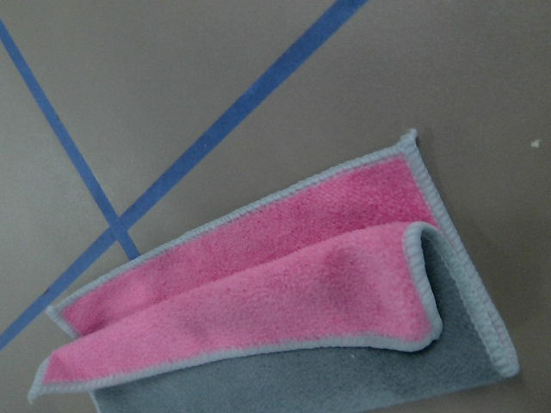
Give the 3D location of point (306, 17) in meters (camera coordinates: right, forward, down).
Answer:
(0.014, 0.183, -0.086)

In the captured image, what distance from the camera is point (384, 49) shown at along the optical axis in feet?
0.557

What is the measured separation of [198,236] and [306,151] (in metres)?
0.079

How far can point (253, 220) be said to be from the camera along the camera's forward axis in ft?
0.673

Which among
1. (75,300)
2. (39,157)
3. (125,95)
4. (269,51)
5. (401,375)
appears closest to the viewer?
(401,375)

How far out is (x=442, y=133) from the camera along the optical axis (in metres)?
0.165

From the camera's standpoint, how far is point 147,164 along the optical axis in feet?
0.769

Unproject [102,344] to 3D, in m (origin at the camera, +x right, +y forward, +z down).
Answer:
(-0.104, 0.236, 0.083)

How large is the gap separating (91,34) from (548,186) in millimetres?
254

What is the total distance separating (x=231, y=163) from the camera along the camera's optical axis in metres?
0.210

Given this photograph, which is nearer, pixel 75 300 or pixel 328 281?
pixel 328 281

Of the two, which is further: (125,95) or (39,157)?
(39,157)

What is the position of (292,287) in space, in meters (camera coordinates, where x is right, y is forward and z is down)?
(0.007, 0.178, 0.037)

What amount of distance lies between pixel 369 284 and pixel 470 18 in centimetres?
11.2

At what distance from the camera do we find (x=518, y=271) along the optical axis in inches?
6.24

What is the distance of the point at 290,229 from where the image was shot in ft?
0.646

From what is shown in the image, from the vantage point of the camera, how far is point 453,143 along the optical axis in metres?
0.163

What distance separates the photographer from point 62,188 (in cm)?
27.0

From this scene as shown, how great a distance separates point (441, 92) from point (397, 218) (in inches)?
2.17

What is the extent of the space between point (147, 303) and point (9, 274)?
14.6cm

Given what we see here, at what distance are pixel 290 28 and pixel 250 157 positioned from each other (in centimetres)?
6.4

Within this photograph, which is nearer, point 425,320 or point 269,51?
point 425,320

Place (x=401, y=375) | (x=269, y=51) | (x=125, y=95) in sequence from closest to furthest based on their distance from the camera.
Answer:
(x=401, y=375) → (x=269, y=51) → (x=125, y=95)
